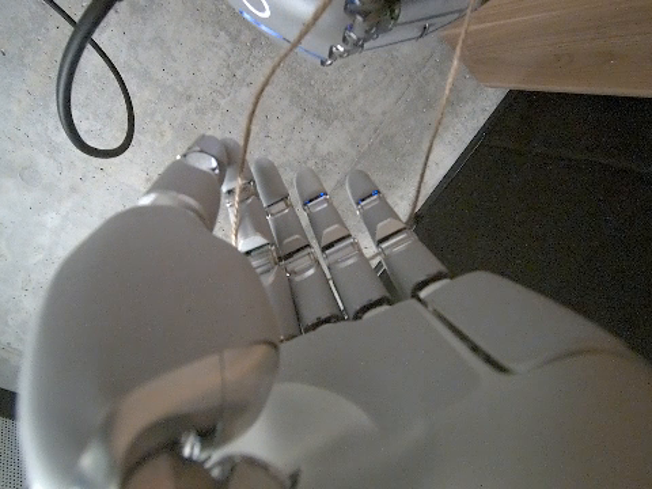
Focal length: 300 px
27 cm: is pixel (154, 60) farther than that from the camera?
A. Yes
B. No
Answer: A.
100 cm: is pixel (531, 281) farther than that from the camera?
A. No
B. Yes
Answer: A.
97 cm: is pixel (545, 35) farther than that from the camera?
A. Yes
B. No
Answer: B.
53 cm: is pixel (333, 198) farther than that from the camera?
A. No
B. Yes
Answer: B.
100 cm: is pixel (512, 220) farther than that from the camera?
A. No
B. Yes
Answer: A.
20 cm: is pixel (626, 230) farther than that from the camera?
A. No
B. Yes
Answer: B.
